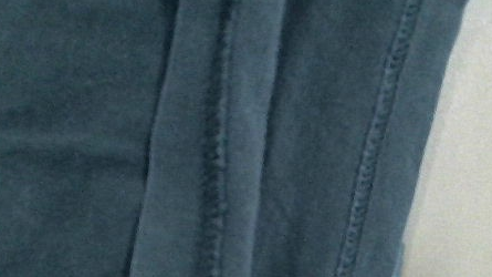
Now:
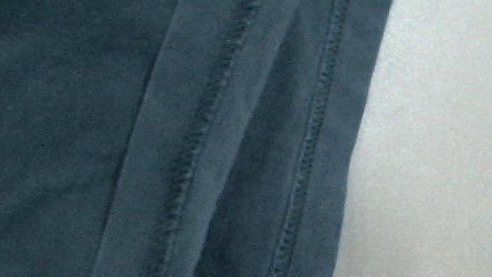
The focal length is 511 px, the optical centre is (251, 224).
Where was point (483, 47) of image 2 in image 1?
out of view
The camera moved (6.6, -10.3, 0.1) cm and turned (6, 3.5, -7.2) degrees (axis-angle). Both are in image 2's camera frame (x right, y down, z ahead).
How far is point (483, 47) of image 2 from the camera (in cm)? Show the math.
In image 1: out of view, so can't triangulate
Estimated depth: about 19.1 cm
